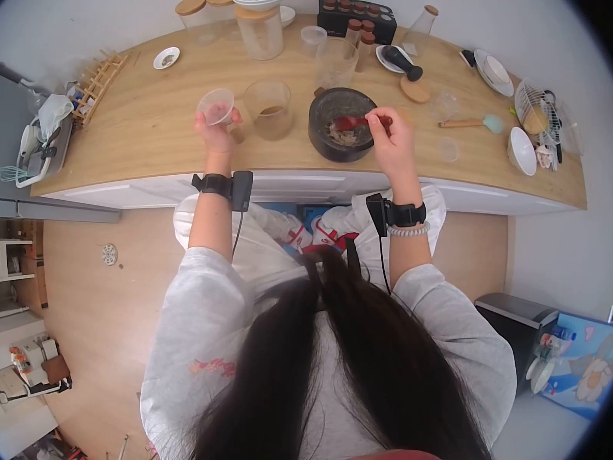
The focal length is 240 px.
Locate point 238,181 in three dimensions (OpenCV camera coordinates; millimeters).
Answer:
(-114, -82, 385)

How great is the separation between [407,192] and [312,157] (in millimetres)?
229

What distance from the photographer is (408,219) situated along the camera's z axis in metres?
0.34

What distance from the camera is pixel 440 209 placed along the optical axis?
55.3 cm

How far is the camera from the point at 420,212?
0.34 meters

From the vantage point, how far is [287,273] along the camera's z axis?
0.47 metres

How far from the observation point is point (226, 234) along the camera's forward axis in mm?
387

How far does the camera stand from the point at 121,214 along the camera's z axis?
122.7 centimetres

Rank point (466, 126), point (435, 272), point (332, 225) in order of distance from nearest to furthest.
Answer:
1. point (435, 272)
2. point (466, 126)
3. point (332, 225)

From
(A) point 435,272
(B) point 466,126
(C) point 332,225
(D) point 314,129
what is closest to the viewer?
(A) point 435,272

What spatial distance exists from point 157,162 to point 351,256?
503mm

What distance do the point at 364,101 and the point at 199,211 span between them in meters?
0.37

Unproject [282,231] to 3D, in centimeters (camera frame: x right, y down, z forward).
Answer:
(-7.6, 0.5, 76.2)

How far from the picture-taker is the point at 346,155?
45.2 centimetres

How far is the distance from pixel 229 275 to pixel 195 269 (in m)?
0.06

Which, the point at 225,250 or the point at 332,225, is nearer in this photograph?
the point at 225,250

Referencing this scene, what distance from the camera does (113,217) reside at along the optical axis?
120.1 centimetres

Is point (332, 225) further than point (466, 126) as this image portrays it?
Yes

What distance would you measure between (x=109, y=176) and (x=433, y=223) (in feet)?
2.85

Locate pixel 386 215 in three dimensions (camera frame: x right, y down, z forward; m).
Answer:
(0.131, -0.024, 0.370)

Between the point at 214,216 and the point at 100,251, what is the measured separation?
1.58 meters

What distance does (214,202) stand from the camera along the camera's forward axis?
0.37m
